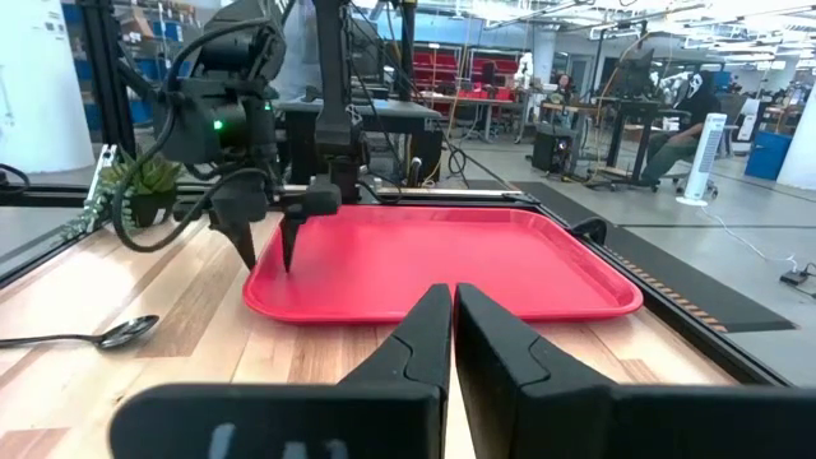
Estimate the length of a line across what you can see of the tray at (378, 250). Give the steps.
Actual size ≈ 43.5 cm
Edges: (258, 263), (604, 263)
Size in the image = 604 − 258 = 346 px
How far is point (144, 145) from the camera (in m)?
0.66
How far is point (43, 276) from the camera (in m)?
0.47
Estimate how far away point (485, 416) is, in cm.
7.7
